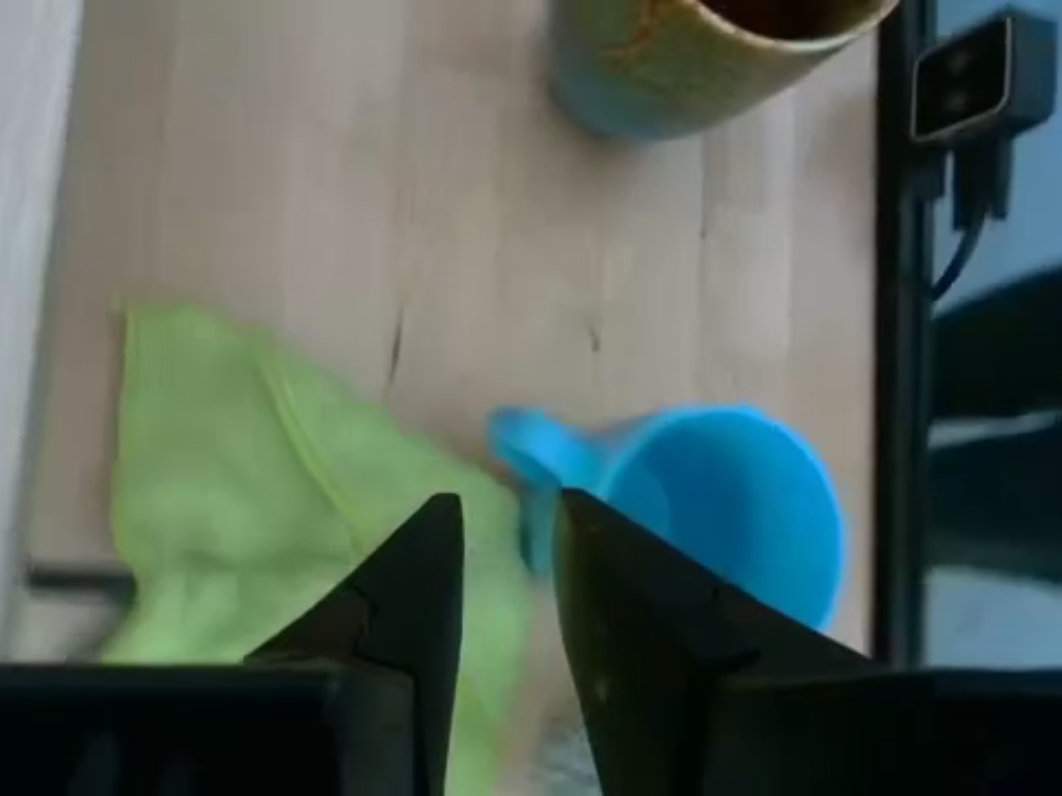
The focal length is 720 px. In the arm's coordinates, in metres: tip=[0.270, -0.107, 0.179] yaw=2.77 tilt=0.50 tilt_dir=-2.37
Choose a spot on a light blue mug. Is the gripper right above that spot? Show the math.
Light blue mug: pixel (711, 514)
Going straight down, the gripper lands at: (360, 501)
Gap right in the picture: about 0.131 m
Gap up in the picture: about -0.006 m
Picture right, in the arm's axes = (cos(yaw), sin(yaw)) = (cos(2.77), sin(2.77)) = (-0.932, 0.363)
Picture up, in the arm's axes = (-sin(yaw), cos(yaw)) = (-0.363, -0.932)
Move = gap right * picture right + gap up * picture up = 0.131 * (-0.932, 0.363) + (-0.006) * (-0.363, -0.932) = (-0.120, 0.053) m
New position = tip + move = (0.270, -0.107) + (-0.120, 0.053) = (0.150, -0.054) m
Length of the move = sqrt((-0.120)^2 + 0.053^2) = 0.131 m
Lined up (within 0.02 m)? 0.131 >= 0.02, so no
